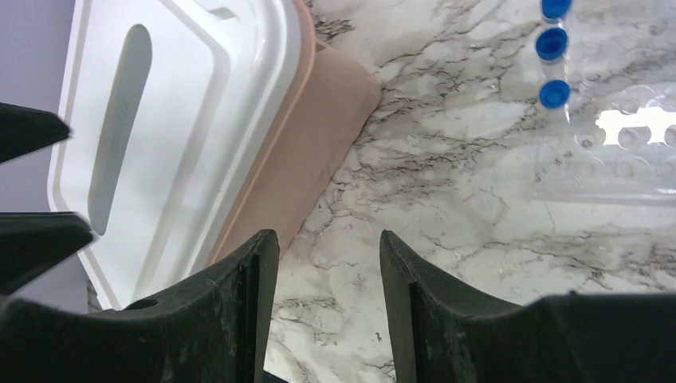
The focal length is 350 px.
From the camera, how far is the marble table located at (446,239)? 280 millimetres
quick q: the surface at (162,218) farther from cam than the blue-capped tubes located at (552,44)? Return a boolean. true
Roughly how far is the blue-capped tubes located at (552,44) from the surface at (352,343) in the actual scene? 296 millimetres
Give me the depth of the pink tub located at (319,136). 245 millimetres
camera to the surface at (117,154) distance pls 243 millimetres
